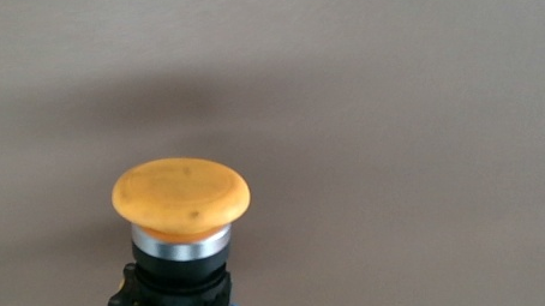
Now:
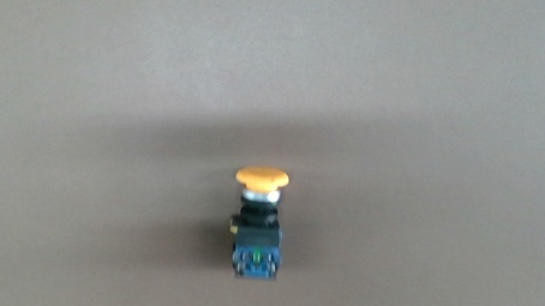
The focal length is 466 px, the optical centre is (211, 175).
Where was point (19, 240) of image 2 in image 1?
[48, 236]
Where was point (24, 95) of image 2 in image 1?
[28, 31]
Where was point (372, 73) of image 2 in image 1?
out of view
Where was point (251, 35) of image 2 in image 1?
out of view
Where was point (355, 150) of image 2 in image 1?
[479, 55]
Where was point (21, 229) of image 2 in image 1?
[48, 221]
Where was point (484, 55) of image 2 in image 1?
out of view
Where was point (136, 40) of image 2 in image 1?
out of view
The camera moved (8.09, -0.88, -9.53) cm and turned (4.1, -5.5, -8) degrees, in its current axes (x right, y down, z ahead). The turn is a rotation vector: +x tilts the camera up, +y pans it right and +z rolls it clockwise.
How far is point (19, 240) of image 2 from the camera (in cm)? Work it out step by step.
Same point in image 1: (48, 236)
Lens distortion: small
With the camera's turn undone = (48, 236) rotated by (-4.1, 5.5, 8) degrees = (86, 248)
Parallax in x = 86 - 19 = 67 px
Pixels from centre = 86 - 211 = -125 px
Depth = (focal length * move right - pixels from centre * move ahead) / parallax = (466 * 8.09 - (-125) * (-9.53)) / 67 = (3769.94 - 1191.25) / 67 = 2578.69 / 67 = 38.5 cm
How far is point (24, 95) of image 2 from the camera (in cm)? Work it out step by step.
Same point in image 1: (28, 31)
Lens distortion: small
With the camera's turn undone = (28, 31) rotated by (-4.1, 5.5, 8) degrees = (99, 51)
Parallax in x = 99 - 24 = 75 px
Pixels from centre = 99 - 211 = -112 px
Depth = (focal length * move right - pixels from centre * move ahead) / parallax = (466 * 8.09 - (-112) * (-9.53)) / 75 = (3769.94 - 1067.36) / 75 = 2702.58 / 75 = 36.0 cm
